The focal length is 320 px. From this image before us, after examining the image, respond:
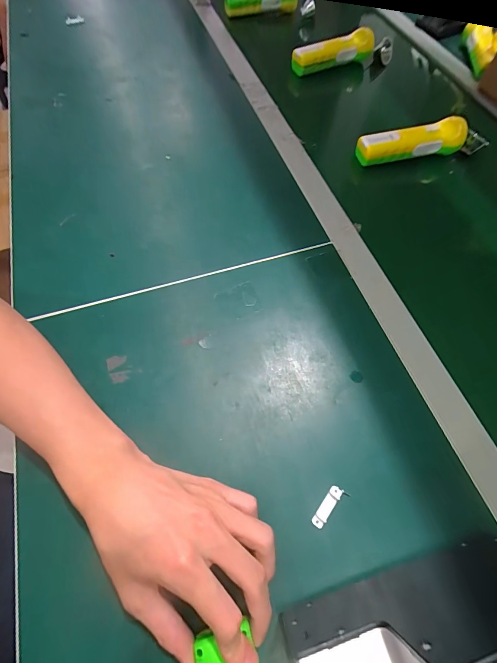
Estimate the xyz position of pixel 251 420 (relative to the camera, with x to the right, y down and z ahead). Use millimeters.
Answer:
(3, 89, 316)

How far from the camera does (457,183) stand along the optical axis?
0.58 meters

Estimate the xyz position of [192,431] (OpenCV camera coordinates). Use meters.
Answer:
(-0.054, 0.096, 0.305)

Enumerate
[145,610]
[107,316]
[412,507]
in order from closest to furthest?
[145,610], [412,507], [107,316]

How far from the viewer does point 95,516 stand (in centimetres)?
23.0

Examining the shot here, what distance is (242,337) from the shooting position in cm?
35.7

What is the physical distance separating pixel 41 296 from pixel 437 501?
0.56 meters

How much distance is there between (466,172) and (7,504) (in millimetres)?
869

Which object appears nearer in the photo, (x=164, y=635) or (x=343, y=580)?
(x=164, y=635)

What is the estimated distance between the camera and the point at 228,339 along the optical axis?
0.36 m

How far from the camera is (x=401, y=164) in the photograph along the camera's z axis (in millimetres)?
532

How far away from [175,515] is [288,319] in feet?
0.74

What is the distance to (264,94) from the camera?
0.56 meters

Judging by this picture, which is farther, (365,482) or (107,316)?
(107,316)

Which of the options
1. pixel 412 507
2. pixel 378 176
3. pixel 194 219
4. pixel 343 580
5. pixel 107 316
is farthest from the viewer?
pixel 378 176

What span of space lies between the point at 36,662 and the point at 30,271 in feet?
1.46

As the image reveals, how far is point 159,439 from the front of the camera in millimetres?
298

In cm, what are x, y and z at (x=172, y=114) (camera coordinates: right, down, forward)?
(-14.7, -42.1, 61.4)

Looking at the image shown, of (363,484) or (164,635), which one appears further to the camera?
(363,484)

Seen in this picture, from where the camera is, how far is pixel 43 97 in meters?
0.59

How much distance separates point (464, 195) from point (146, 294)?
609 mm

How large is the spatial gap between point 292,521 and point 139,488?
5.34 inches

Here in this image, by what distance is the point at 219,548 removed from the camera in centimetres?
21.9
